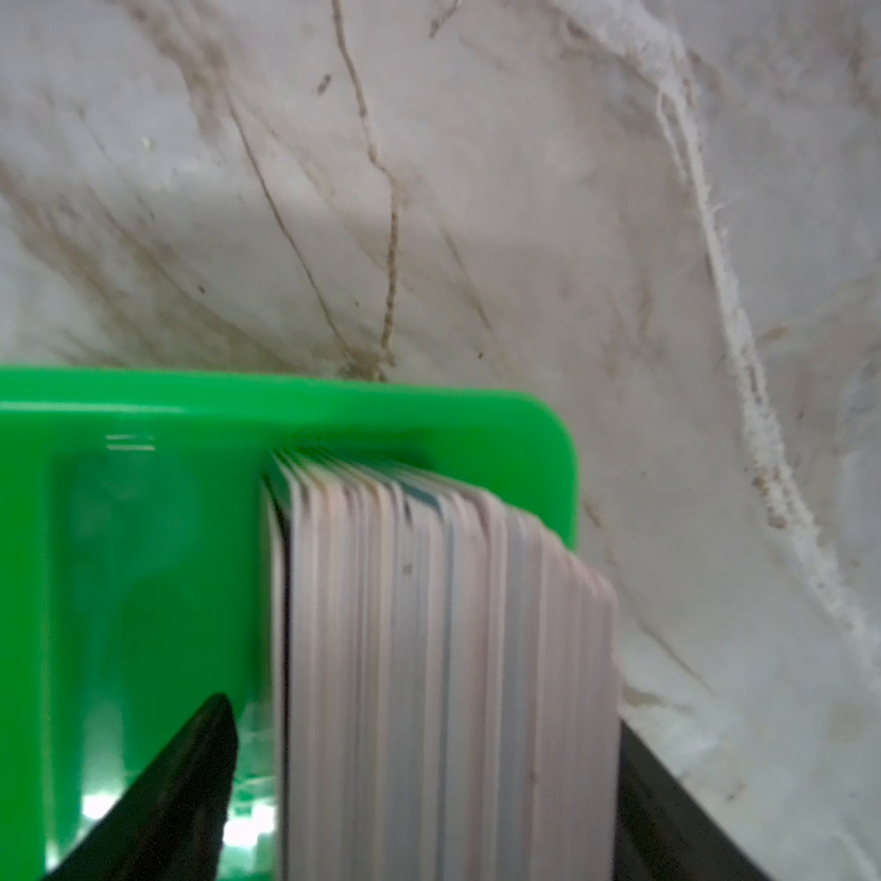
Relative to where the gripper currently aims, the green tray seen at (6, 527) lies 7.3 centimeters left and 3.4 centimeters up.
Along where the gripper points, the separation between its tips and the green tray seen at (6, 527) is 1.0 centimeters.
